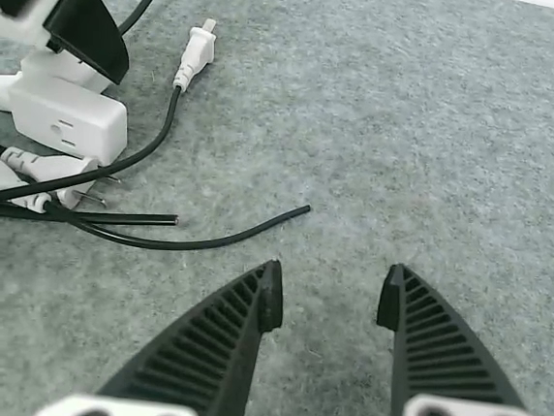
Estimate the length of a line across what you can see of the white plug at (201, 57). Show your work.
Real span: about 1.9 cm
Opposite edges: (184, 51), (212, 61)
Span in the image = sqrt((212 - 184)^2 + (61 - 51)^2) = 30 px
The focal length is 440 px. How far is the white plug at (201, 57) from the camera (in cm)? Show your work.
Depth = focal length * real span / span in the image = 440 * 1.9 / 30 = 27.9 cm
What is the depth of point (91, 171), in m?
0.197
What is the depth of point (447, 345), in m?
0.095
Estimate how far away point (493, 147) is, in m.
0.270
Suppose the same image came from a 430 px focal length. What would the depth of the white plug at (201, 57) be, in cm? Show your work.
Depth = focal length * real span / span in the image = 430 * 1.9 / 30 = 27.2 cm
